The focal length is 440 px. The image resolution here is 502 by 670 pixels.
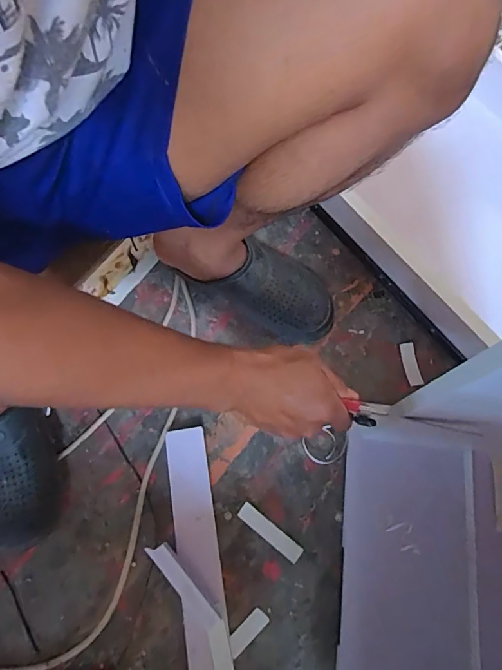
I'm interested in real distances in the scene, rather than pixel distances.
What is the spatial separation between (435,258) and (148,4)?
56.5cm

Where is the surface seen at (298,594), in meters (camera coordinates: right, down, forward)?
(0.056, 0.304, 0.521)

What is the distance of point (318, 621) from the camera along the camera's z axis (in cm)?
50.9

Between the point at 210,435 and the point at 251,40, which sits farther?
the point at 210,435

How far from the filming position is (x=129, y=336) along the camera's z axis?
0.333 meters

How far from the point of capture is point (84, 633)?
0.481m

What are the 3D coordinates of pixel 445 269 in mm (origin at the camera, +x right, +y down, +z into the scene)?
(313, -105, 713)

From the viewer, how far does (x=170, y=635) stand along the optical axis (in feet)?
1.641

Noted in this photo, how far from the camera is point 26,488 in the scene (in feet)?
1.619

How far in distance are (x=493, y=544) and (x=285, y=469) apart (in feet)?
0.826

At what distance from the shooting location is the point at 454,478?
54.6 centimetres

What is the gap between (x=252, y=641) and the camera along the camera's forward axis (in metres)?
0.492

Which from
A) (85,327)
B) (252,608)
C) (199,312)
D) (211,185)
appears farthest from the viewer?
(199,312)

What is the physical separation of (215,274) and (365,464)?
12.62 inches

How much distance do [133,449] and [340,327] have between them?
32.9 centimetres

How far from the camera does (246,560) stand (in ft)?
1.737

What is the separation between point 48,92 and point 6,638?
554 mm

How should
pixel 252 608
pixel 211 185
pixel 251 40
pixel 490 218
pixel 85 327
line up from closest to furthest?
pixel 251 40 < pixel 85 327 < pixel 211 185 < pixel 252 608 < pixel 490 218

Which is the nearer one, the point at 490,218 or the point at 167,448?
the point at 167,448

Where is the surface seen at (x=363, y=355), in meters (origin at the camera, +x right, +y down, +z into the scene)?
(0.158, 0.029, 0.625)

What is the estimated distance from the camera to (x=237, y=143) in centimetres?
33.3

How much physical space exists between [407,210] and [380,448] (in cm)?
39.3

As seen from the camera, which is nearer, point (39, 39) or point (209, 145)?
point (39, 39)
